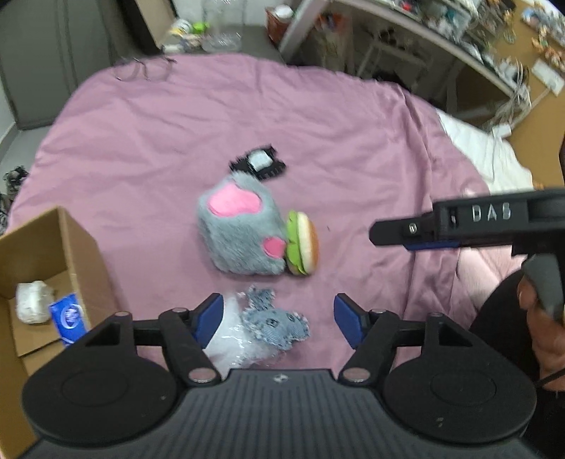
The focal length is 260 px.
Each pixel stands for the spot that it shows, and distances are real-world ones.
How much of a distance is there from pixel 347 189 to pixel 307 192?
0.191ft

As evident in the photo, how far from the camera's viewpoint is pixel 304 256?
0.237 meters

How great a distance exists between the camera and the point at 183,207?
0.284m

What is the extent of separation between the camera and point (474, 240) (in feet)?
0.333

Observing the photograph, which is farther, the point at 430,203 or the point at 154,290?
the point at 430,203

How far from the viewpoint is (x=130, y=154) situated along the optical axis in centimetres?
30.8

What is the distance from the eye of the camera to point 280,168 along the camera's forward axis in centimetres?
32.9

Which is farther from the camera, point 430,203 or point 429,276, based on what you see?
point 430,203

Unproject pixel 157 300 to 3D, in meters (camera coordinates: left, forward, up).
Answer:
(0.117, 0.230, -0.064)

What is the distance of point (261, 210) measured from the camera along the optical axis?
0.728ft

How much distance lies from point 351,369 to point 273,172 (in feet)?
0.943

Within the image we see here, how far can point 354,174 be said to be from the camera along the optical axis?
0.354 m

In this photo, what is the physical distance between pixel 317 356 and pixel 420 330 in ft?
0.545

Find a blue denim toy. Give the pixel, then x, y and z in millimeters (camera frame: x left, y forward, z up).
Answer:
(275, 323), at (3, 220, -77)

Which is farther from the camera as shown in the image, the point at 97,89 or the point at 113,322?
the point at 97,89

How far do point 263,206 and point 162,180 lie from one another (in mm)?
154

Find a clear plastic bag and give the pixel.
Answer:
(230, 339)

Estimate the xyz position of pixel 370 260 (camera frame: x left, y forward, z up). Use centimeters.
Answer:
(-10.3, 28.5, -2.9)

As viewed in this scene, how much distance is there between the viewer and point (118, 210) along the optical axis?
0.265 meters
